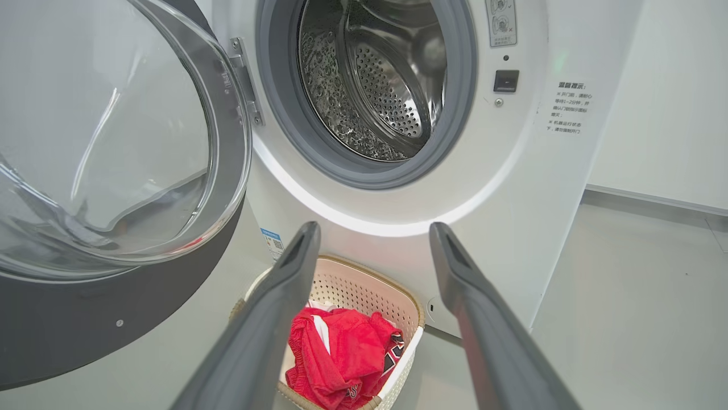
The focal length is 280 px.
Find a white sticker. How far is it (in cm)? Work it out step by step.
Pixel: (504, 23)
Opposite edges: (488, 23), (515, 21)
Apparent size = √((515 - 488)² + (23 - 21)²) = 27 px
True size ≈ 2.5 cm
Distance from the camera = focal length × true size / apparent size = 280 × 2.5 / 27 = 25.9 cm
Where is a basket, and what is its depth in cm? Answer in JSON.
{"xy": [350, 286], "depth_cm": 56.4}
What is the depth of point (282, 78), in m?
0.450
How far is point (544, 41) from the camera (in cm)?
24.8
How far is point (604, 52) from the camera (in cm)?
22.5
